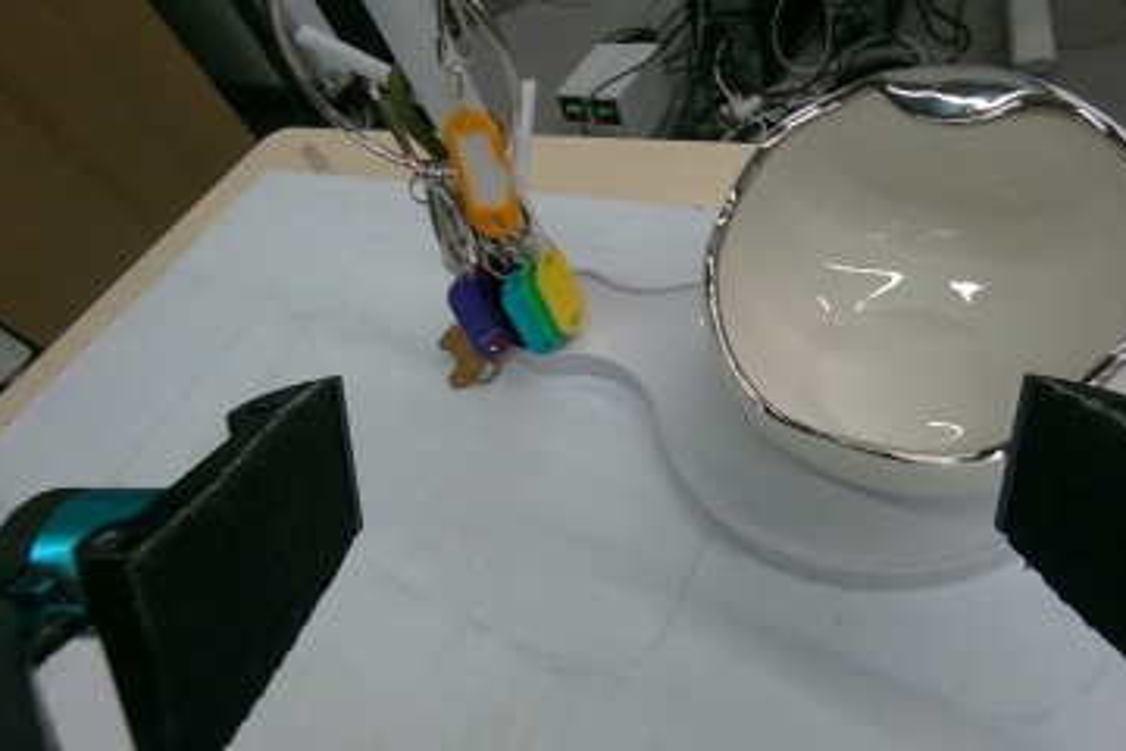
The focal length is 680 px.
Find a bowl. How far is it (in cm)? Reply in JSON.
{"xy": [939, 267], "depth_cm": 25.2}
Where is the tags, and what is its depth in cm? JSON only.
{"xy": [511, 295], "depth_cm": 28.8}
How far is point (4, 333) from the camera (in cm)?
164.4
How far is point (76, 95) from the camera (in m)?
1.46
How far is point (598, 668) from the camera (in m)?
0.24
